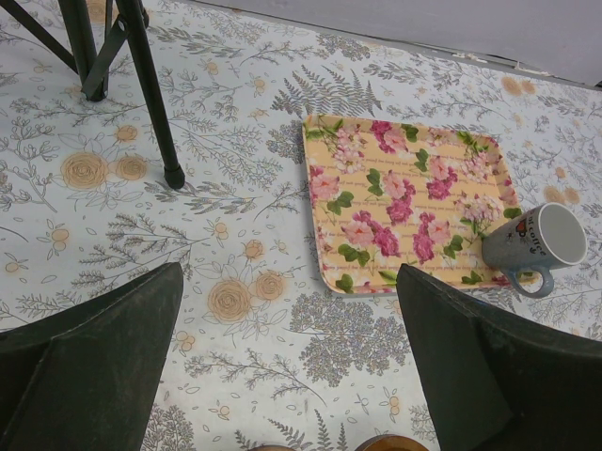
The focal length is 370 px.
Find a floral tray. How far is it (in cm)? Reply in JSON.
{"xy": [404, 193], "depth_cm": 44.6}
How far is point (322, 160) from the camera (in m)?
0.426
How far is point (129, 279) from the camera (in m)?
0.322
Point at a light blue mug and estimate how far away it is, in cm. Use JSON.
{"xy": [544, 240], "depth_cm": 36.6}
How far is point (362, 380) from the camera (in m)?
0.354
